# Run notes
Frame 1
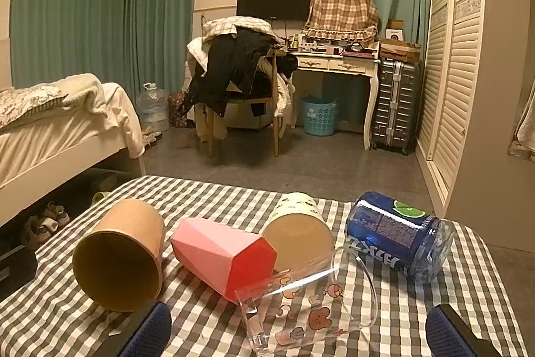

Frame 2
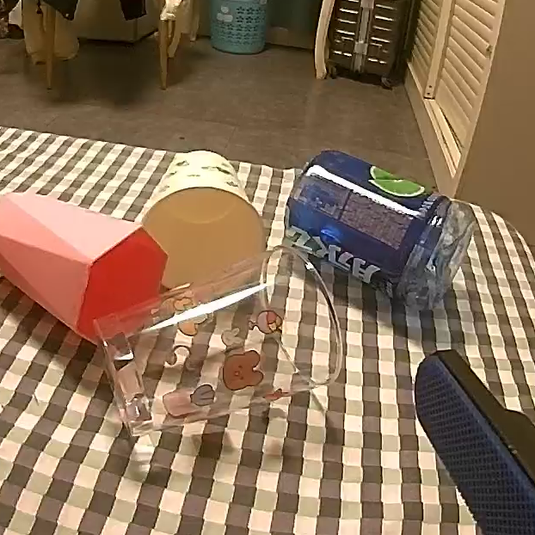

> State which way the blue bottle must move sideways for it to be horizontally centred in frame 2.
Left
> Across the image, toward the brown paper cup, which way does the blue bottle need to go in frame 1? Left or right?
Left
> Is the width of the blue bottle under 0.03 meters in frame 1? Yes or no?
No
